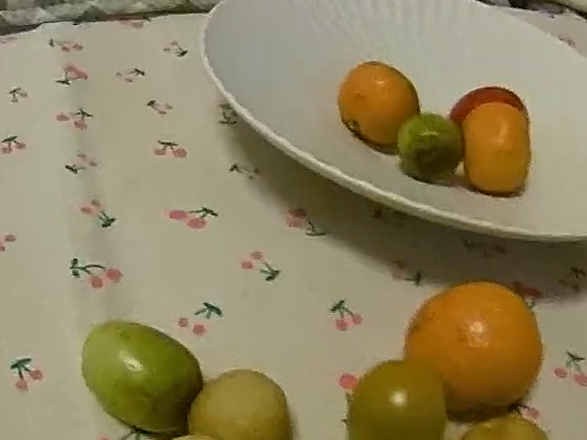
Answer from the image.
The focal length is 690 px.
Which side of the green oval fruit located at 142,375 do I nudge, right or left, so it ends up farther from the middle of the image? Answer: right
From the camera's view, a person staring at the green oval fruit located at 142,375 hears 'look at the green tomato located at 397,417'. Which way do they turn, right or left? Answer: right
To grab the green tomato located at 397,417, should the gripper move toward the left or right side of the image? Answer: right
